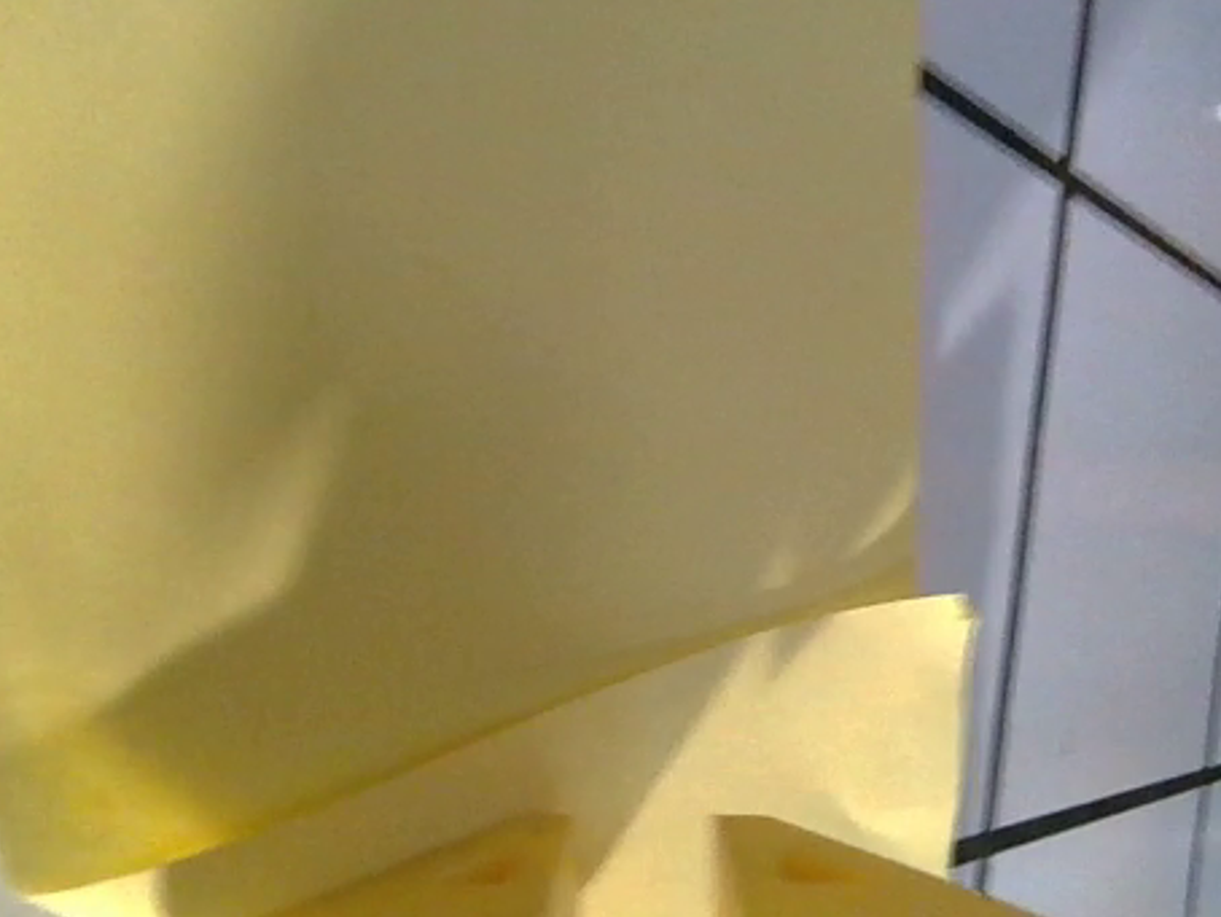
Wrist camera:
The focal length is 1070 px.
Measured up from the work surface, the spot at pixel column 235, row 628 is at 0.0 cm.
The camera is 7.2 cm above the work surface.
